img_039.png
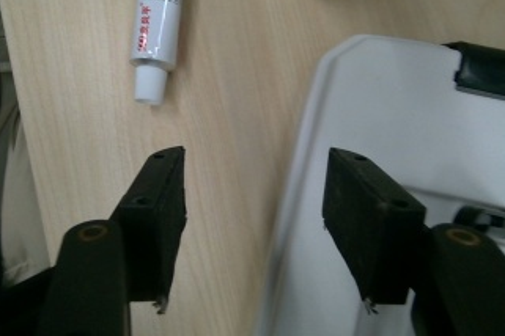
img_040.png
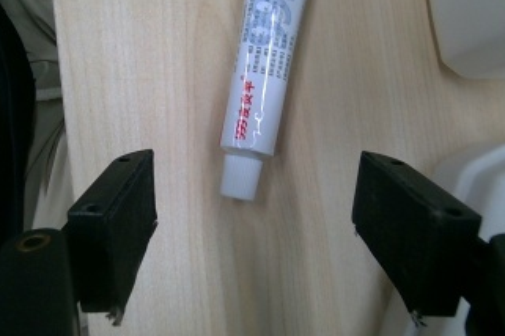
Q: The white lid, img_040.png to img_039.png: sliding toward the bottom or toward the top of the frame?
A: toward the top
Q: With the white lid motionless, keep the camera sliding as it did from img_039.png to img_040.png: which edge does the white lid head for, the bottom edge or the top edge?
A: the bottom edge
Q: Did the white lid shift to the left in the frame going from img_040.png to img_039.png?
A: yes
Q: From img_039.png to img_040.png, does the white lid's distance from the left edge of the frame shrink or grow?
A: grow
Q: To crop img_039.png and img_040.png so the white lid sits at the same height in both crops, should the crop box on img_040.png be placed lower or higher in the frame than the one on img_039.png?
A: lower
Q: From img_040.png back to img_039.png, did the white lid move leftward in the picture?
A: yes
